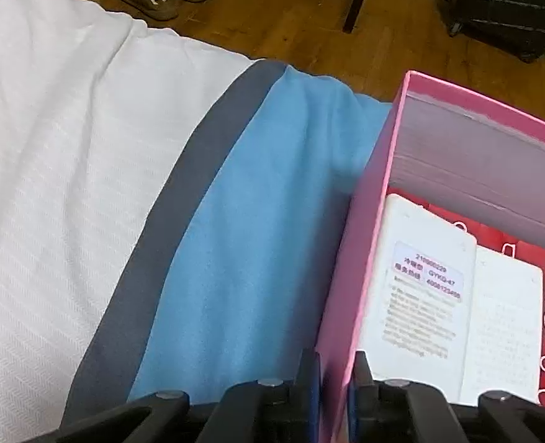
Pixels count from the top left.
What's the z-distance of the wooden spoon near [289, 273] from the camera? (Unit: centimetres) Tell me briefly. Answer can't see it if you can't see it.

can't see it

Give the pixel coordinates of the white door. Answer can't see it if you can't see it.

can't see it

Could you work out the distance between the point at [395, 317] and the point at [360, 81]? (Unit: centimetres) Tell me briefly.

As the crow flies, the point at [395, 317] to the point at [360, 81] is 97.3 cm.

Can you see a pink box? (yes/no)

Yes.

